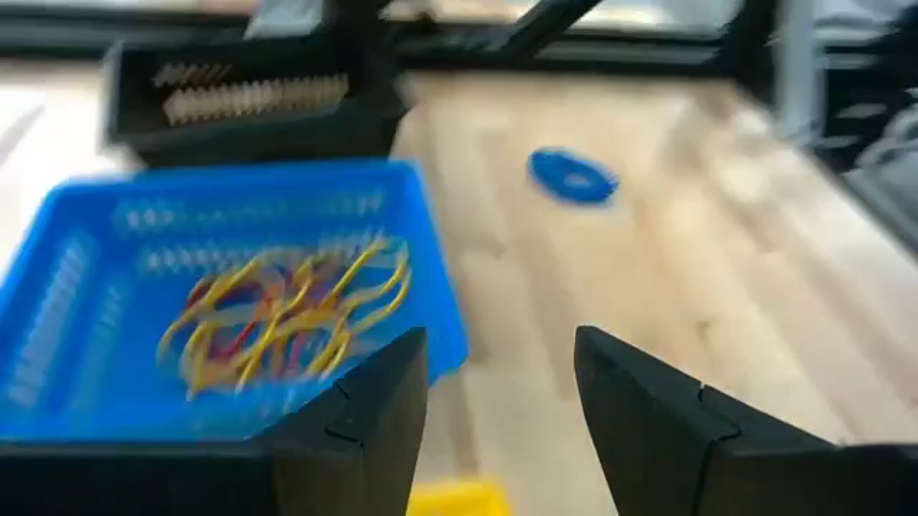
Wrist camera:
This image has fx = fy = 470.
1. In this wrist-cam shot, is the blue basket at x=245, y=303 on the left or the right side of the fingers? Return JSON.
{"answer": "left"}
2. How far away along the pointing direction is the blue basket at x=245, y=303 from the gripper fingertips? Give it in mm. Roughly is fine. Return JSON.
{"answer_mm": 102}
